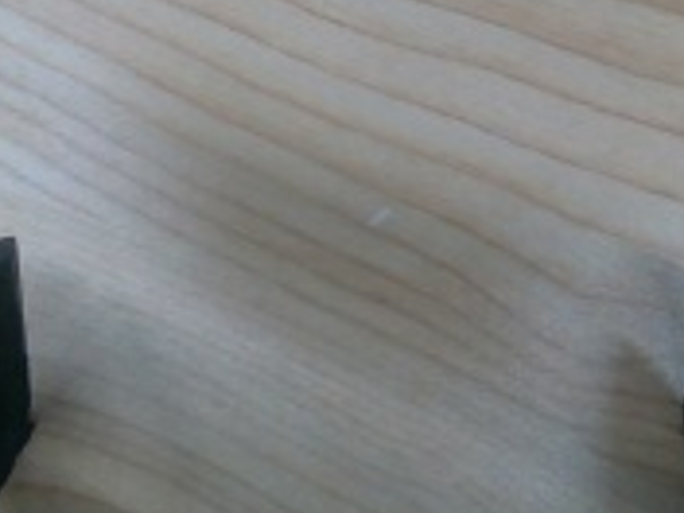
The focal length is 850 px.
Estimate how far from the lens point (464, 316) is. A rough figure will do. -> Somewhere near 4 in.
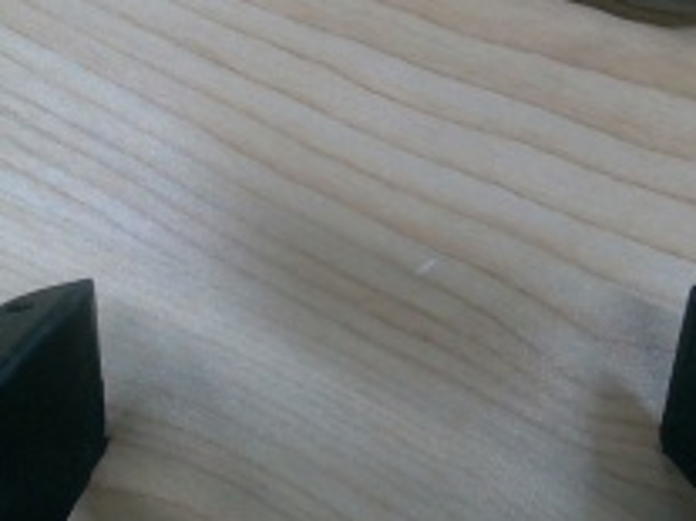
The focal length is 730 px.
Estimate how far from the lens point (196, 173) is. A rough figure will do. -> Somewhere near 5 in.
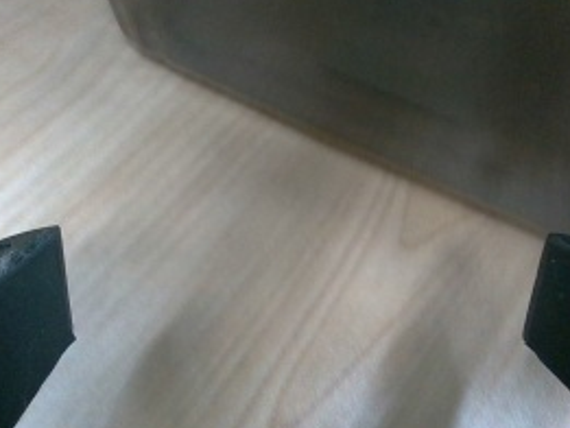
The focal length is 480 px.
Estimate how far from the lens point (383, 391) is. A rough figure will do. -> Somewhere near 5 in.
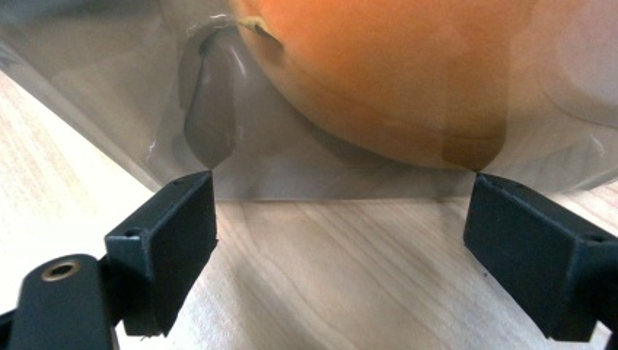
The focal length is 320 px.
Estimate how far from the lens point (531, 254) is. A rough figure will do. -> Somewhere near 3 in.
